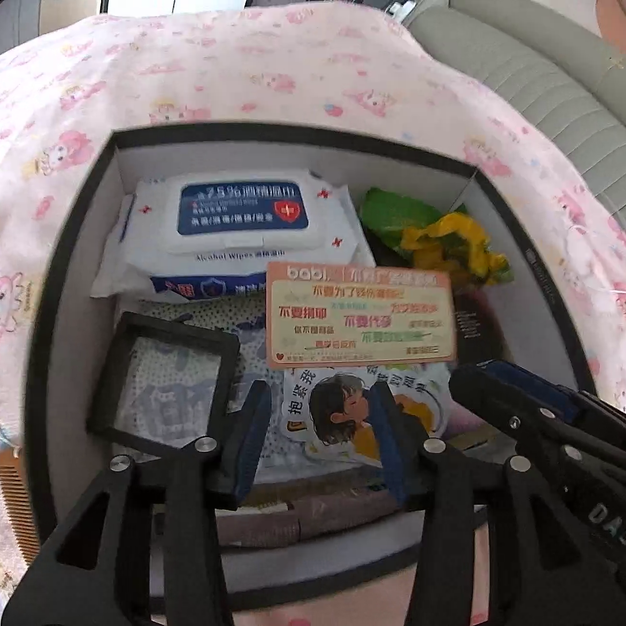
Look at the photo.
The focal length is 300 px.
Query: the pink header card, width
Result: Approx. 2.2 inches.
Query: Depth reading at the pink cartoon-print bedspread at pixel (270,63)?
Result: Approx. 16.1 inches.
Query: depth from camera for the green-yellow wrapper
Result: Approx. 6.7 inches.
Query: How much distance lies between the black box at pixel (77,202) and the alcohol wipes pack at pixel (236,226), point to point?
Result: Approx. 3.6 inches.
